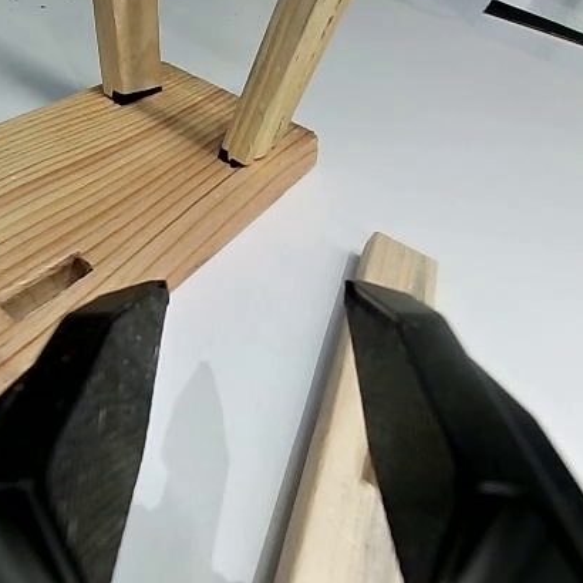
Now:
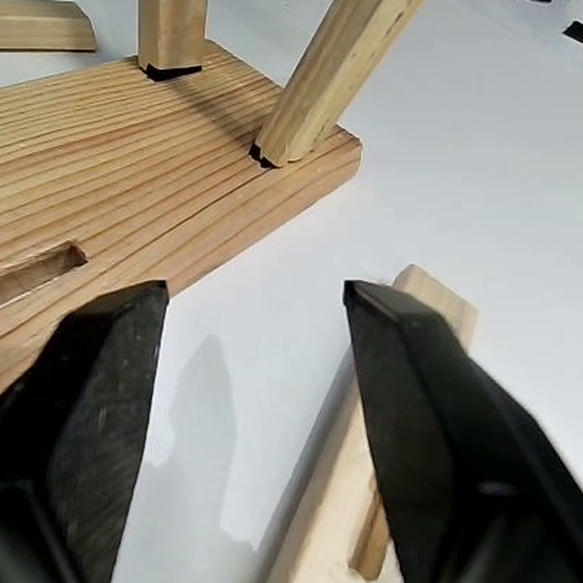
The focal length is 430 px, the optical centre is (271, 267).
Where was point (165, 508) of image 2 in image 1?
[198, 464]
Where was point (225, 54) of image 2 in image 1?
[181, 73]
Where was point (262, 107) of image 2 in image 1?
[222, 115]
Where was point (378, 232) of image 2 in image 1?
[345, 211]
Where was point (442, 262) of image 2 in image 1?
[405, 228]
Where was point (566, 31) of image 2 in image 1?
[487, 10]
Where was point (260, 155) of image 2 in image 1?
[229, 157]
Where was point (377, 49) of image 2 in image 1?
[316, 49]
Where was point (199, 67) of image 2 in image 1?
[160, 87]
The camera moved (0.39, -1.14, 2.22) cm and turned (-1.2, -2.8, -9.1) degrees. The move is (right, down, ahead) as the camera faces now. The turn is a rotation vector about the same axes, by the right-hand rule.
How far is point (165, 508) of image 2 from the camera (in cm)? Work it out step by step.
In image 1: (198, 464)
Lens distortion: small
Without the rotation = (198, 464) rotated by (1.2, 2.8, 9.1) degrees = (191, 440)
Shift in y = 440 - 508 = -68 px
Pixels from centre = 440 - 267 = 173 px
Depth = (focal length * move down - pixels from centre * move ahead) / shift = (430 * (-1.14) - 173 * 2.22) / (-68) = (-490.2 - 384.06) / (-68) = -874.26 / (-68) = 12.9 cm
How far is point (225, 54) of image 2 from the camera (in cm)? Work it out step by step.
In image 1: (181, 73)
Lens distortion: small
Without the rotation = (181, 73) rotated by (1.2, 2.8, 9.1) degrees = (234, 53)
Shift in x = 234 - 225 = 9 px, too small to triangulate
Estimated depth ≈ 27.2 cm
